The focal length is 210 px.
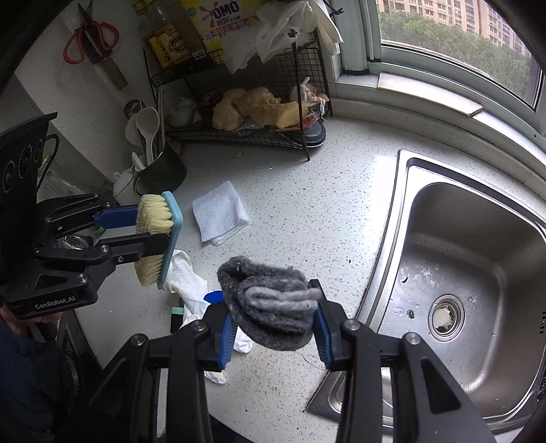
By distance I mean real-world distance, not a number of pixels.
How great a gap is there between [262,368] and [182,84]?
0.60m

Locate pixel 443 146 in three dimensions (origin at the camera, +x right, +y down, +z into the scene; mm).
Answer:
(318, -161, 269)

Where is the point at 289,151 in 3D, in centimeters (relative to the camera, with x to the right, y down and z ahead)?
(2.6, -14.2, 34.8)

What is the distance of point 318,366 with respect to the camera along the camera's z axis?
186mm

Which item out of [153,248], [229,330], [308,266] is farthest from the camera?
[308,266]

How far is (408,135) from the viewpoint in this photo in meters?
0.30

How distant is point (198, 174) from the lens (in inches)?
15.50

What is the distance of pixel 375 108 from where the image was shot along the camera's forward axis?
30.5 centimetres

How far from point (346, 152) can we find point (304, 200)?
4.67 inches

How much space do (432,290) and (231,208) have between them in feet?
1.42

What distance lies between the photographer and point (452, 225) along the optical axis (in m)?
0.30

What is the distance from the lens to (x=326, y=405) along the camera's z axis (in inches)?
6.18

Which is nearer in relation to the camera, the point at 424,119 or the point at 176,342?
the point at 176,342

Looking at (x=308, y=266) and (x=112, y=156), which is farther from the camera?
(x=112, y=156)

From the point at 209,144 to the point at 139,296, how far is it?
0.36 m

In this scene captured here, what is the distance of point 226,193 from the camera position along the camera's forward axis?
0.32 meters

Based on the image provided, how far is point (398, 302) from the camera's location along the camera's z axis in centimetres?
34.5

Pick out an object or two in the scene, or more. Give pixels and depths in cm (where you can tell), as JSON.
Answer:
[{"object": "steel sink", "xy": [454, 272]}, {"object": "folded white cloth", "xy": [218, 216], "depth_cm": 30.9}, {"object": "wadded grey rag", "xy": [269, 303], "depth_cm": 8.6}, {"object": "speckled countertop", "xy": [300, 211], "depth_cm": 28.3}]
